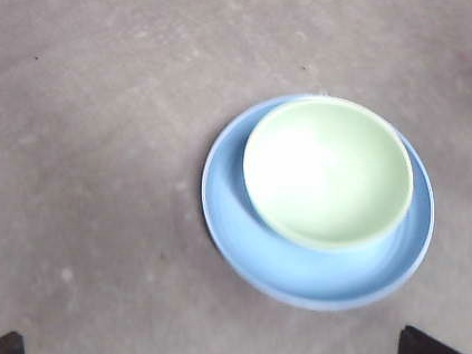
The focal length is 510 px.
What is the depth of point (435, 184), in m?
0.476
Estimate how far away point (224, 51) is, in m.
0.521
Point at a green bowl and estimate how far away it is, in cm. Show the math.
Location: (325, 164)
Endpoints: (308, 98), (346, 245)
Apparent span = sqrt((346 - 308)^2 + (245 - 98)^2) = 152 px
Physical span: about 12.9 cm
Depth = focal length * physical span / apparent span = 510 * 12.9 / 152 = 43.3 cm
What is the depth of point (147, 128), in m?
0.483
